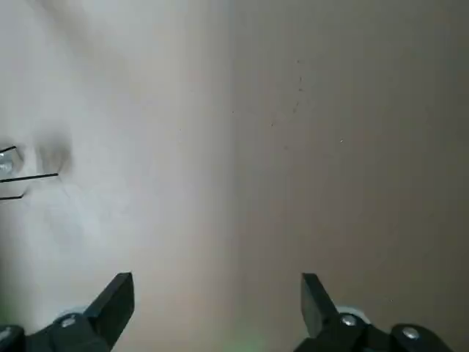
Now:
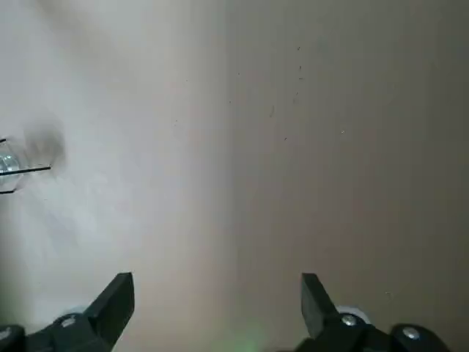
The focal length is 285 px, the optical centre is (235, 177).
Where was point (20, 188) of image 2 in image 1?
[27, 194]
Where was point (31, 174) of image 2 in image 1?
[38, 180]
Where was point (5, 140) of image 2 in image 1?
[15, 147]
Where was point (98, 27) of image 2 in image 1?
[105, 39]
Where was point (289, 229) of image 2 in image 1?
[288, 233]
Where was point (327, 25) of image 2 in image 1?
[323, 37]
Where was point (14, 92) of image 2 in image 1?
[24, 101]
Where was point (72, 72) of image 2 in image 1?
[80, 81]
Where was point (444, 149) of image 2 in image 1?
[438, 156]
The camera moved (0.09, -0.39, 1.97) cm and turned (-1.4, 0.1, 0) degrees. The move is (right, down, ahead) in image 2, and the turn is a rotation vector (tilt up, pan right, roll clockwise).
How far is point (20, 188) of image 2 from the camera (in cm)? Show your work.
Match in image 1: (27, 194)
Lens distortion: small
Without the rotation = (27, 194) rotated by (1.4, -0.1, 0) degrees = (26, 187)
Disparity in x = 26 − 20 = 6 px, too small to triangulate
Estimated depth ≈ 62.5 cm
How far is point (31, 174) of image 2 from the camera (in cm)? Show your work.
Match in image 1: (38, 180)
Lens distortion: small
Without the rotation = (38, 180) rotated by (1.4, -0.1, 0) degrees = (37, 173)
Disparity in x = 37 − 31 = 6 px, too small to triangulate
Estimated depth ≈ 61.7 cm
